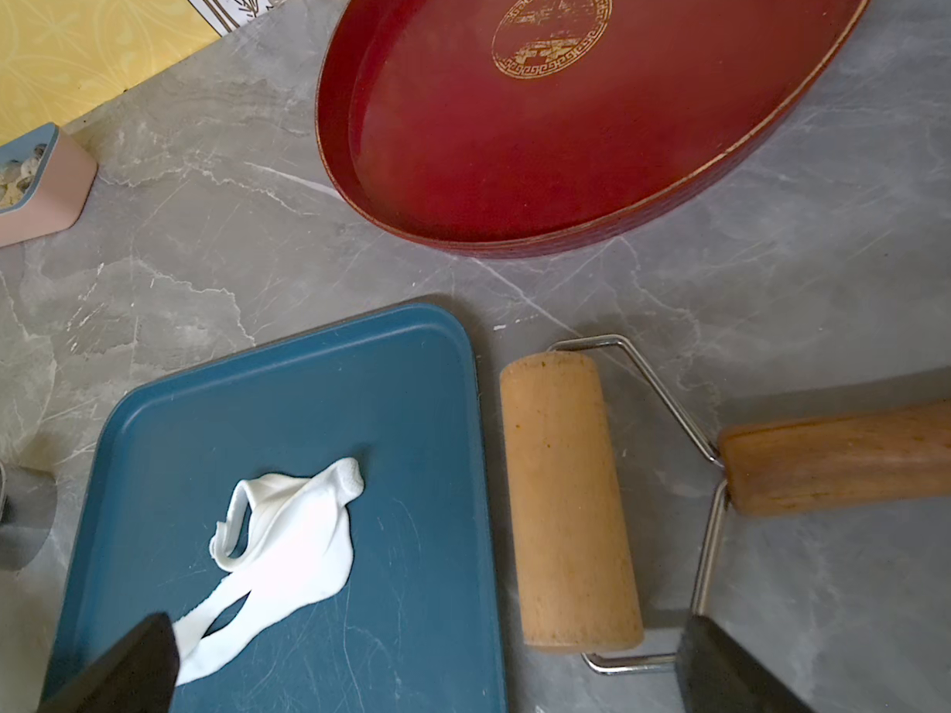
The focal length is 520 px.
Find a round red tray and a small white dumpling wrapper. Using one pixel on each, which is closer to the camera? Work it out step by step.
Round red tray: pixel (584, 34), depth ≈ 29.4 cm
Small white dumpling wrapper: pixel (290, 569), depth ≈ 25.0 cm
Compare the depths: 25.0 < 29.4
Closer to the camera: small white dumpling wrapper
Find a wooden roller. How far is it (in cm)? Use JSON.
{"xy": [564, 514], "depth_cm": 17.8}
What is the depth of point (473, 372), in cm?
24.6
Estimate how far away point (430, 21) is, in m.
0.363
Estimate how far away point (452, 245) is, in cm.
25.7
